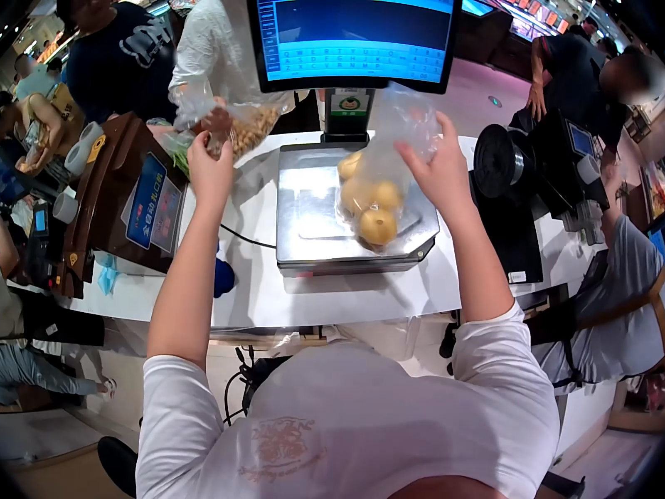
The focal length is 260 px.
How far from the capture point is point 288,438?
206 millimetres

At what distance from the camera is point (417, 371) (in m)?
1.34

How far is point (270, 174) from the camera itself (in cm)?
73.3

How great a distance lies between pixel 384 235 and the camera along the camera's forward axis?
1.547 ft

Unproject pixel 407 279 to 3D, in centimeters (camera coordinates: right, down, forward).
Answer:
(20.0, 8.0, 65.9)

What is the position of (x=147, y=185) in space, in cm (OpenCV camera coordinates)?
(-45.7, -15.6, 49.8)

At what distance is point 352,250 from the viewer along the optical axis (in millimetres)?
509

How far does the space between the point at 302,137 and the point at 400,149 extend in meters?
0.53

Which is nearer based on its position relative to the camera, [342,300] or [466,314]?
[466,314]

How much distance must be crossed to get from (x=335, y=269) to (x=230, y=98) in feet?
2.28

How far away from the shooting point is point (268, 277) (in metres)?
0.65

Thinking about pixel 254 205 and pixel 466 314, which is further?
pixel 254 205

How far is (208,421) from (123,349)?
4.016ft

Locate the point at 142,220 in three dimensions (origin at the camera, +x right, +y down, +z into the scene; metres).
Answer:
(-0.460, -0.067, 0.493)

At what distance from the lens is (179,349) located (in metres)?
0.26

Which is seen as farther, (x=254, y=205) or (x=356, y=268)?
(x=254, y=205)

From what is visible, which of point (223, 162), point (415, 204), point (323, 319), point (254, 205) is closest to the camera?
point (223, 162)

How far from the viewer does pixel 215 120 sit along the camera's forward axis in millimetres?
453

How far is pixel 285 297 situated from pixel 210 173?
383mm

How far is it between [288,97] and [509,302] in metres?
0.89

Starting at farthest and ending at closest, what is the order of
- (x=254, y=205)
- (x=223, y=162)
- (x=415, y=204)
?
(x=254, y=205), (x=415, y=204), (x=223, y=162)

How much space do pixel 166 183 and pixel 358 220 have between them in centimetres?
54.1

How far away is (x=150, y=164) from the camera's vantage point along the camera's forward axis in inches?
19.50
